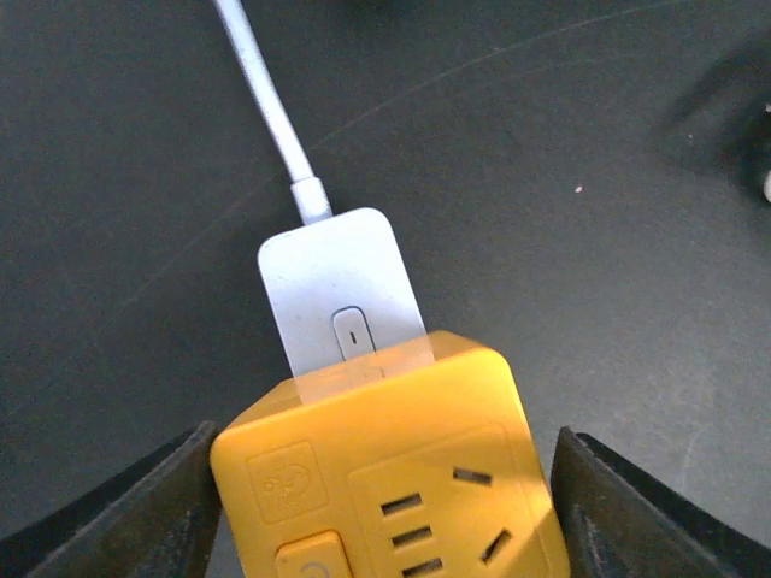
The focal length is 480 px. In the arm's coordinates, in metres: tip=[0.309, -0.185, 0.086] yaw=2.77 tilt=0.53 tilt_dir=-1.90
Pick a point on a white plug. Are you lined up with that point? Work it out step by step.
White plug: pixel (335, 279)
Where the gripper would land: (389, 456)
Error right in the picture ≈ -0.019 m
Error up in the picture ≈ 0.042 m
Picture right, in the arm's axes = (cos(yaw), sin(yaw)) = (cos(2.77), sin(2.77)) = (-0.932, 0.363)
Picture up, in the arm's axes = (-sin(yaw), cos(yaw)) = (-0.363, -0.932)
Move = error right * picture right + error up * picture up = -0.019 * (-0.932, 0.363) + 0.042 * (-0.363, -0.932) = (0.002, -0.046) m
New position = tip + move = (0.309, -0.185) + (0.002, -0.046) = (0.311, -0.231) m
Length of the move = sqrt(0.002^2 + (-0.046)^2) = 0.046 m
Lined up (within 0.02 m)? 0.046 >= 0.02, so no
